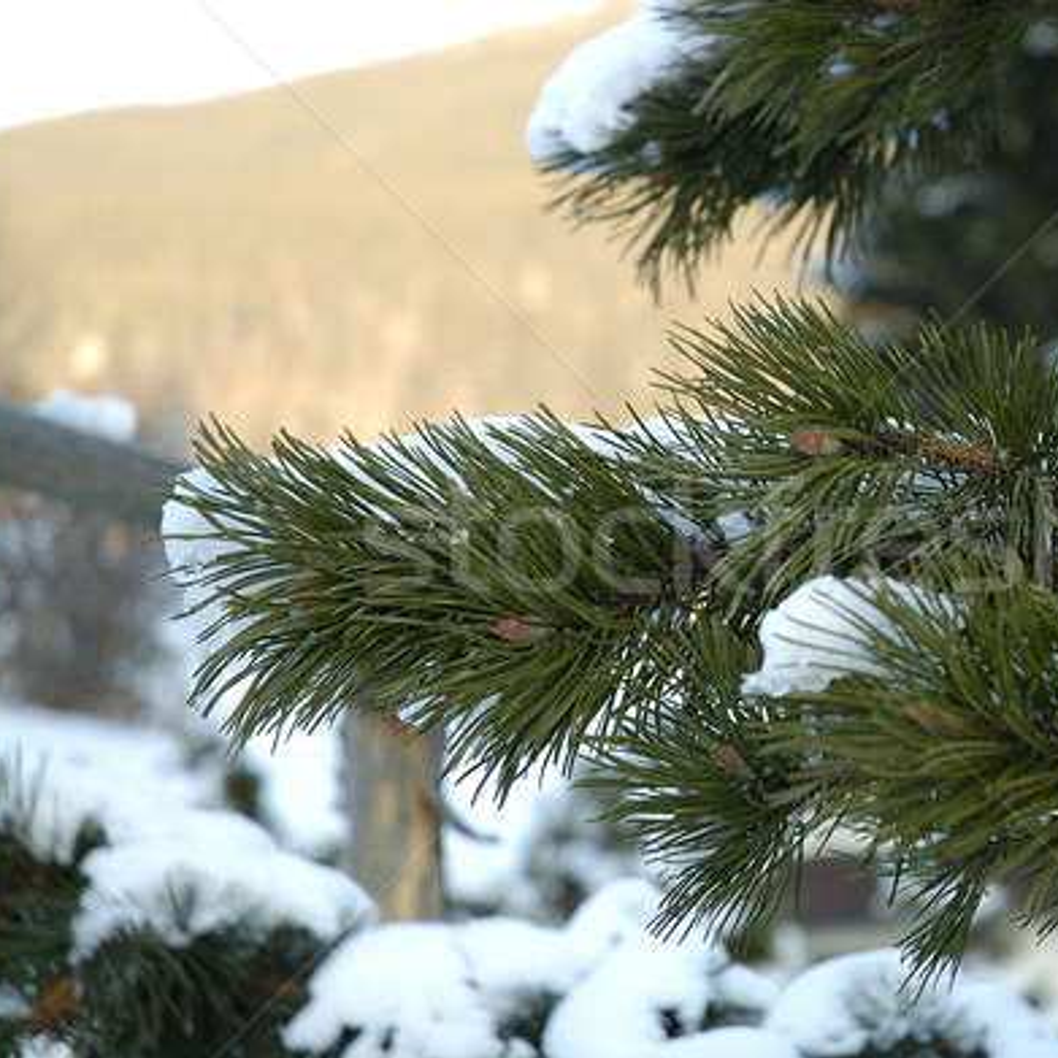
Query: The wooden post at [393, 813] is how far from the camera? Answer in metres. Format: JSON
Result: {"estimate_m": 3.19}
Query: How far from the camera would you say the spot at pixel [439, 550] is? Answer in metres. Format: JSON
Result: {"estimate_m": 1.91}
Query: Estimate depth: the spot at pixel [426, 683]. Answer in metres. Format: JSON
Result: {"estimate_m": 1.92}
